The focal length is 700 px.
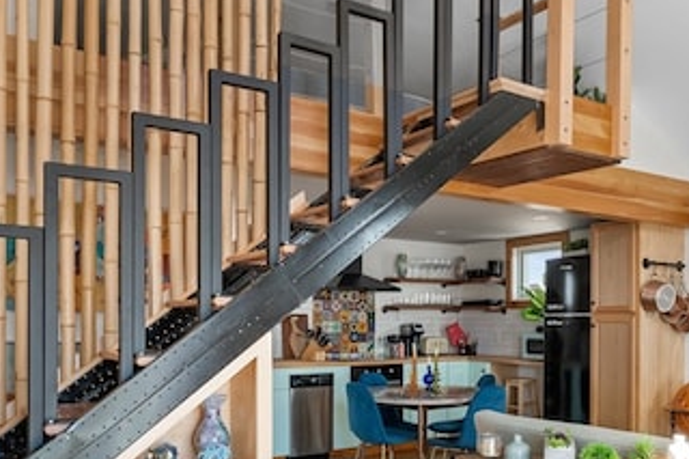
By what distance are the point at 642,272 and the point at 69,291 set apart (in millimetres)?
4341

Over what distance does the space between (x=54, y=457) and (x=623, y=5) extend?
2.67 meters

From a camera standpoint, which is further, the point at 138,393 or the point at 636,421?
the point at 636,421

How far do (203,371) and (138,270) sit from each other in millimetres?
367

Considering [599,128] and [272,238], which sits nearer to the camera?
[272,238]

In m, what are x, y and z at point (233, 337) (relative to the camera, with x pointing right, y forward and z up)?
(-0.35, 2.21, -0.35)

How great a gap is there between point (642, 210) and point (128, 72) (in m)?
3.80

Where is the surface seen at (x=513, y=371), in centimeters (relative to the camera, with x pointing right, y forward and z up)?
(177, 707, -149)

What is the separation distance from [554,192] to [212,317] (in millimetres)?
3191

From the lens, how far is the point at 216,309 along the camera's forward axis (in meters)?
2.20

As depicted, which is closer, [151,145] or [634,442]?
[634,442]

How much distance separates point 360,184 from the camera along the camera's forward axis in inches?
104

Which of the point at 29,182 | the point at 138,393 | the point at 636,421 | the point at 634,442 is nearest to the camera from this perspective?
the point at 138,393

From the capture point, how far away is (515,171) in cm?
322

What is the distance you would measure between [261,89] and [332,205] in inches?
17.2

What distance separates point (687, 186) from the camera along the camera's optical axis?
215 inches

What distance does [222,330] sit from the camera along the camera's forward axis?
2196 millimetres

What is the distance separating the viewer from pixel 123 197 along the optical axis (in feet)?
6.85

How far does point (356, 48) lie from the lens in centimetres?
453

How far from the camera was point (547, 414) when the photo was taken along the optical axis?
20.0 ft

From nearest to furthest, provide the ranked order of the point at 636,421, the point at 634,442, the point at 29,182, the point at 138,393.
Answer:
the point at 138,393 < the point at 634,442 < the point at 29,182 < the point at 636,421

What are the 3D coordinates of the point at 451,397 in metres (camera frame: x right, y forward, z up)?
(0.75, 4.72, -1.17)

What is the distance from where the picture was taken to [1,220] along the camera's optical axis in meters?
2.83
